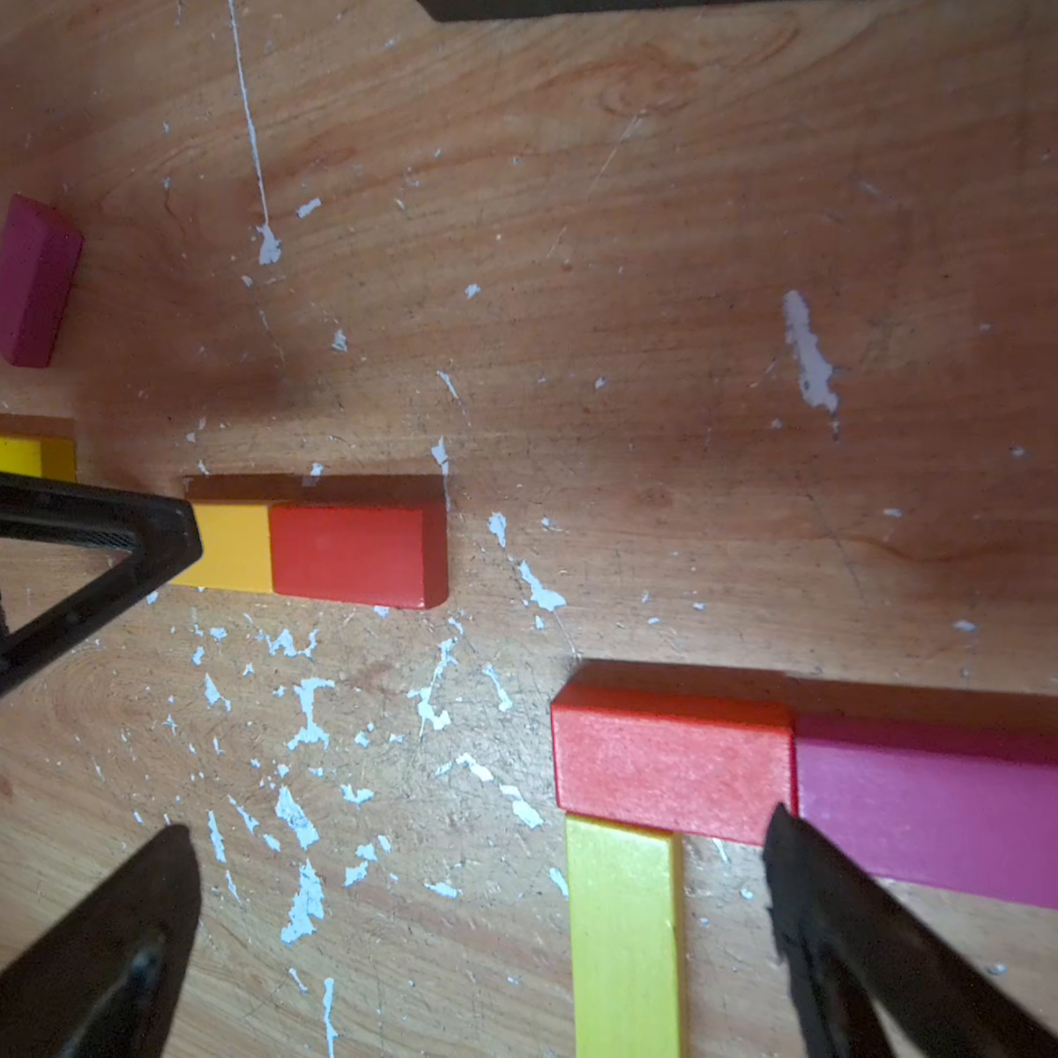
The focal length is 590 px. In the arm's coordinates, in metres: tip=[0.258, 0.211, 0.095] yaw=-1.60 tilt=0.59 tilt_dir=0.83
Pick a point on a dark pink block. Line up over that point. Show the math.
Dark pink block: pixel (991, 813)
Going straight down, the gripper lands at: (606, 700)
Gap right in the picture ≈ 0.081 m
Gap up in the picture ≈ -0.008 m
Picture right, in the arm's axes = (cos(yaw), sin(yaw)) = (cos(-1.60), sin(-1.60)) = (-0.029, -1.000)
Picture up, in the arm's axes = (-sin(yaw), cos(yaw)) = (1.000, -0.029)
Move = gap right × picture right + gap up × picture up = 0.081 × (-0.029, -1.000) + (-0.008) × (1.000, -0.029) = (-0.010, -0.081) m
Goal = tip + move = (0.258, 0.211) + (-0.010, -0.081) = (0.248, 0.130) m
Distance to move = √((-0.010)² + (-0.081)²) = 0.082 m
Lined up before moving (within 0.02 m)? 0.082 ≥ 0.02, so no
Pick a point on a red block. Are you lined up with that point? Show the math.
Red block: pixel (668, 762)
Going straight down, the gripper lands at: (606, 700)
Gap right in the picture ≈ 0.017 m
Gap up in the picture ≈ -0.011 m
Picture right, in the arm's axes = (cos(yaw), sin(yaw)) = (cos(-1.60), sin(-1.60)) = (-0.029, -1.000)
Picture up, in the arm's axes = (-sin(yaw), cos(yaw)) = (1.000, -0.029)
Move = gap right × picture right + gap up × picture up = 0.017 × (-0.029, -1.000) + (-0.011) × (1.000, -0.029) = (-0.011, -0.017) m
Goal = tip + move = (0.258, 0.211) + (-0.011, -0.017) = (0.247, 0.194) m
Distance to move = √((-0.011)² + (-0.017)²) = 0.02025 m
Lined up (within 0.02 m)? 0.02025 ≥ 0.02, so no
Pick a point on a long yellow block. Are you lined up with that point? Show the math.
Long yellow block: pixel (621, 861)
Going straight down, the gripper lands at: (606, 700)
Gap right in the picture ≈ 0.006 m
Gap up in the picture ≈ -0.041 m
Picture right, in the arm's axes = (cos(yaw), sin(yaw)) = (cos(-1.60), sin(-1.60)) = (-0.029, -1.000)
Picture up, in the arm's axes = (-sin(yaw), cos(yaw)) = (1.000, -0.029)
Move = gap right × picture right + gap up × picture up = 0.006 × (-0.029, -1.000) + (-0.041) × (1.000, -0.029) = (-0.041, -0.005) m
Goal = tip + move = (0.258, 0.211) + (-0.041, -0.005) = (0.217, 0.206) m
Distance to move = √((-0.041)² + (-0.005)²) = 0.041 m
Lined up (within 0.02 m)? 0.041 ≥ 0.02, so no
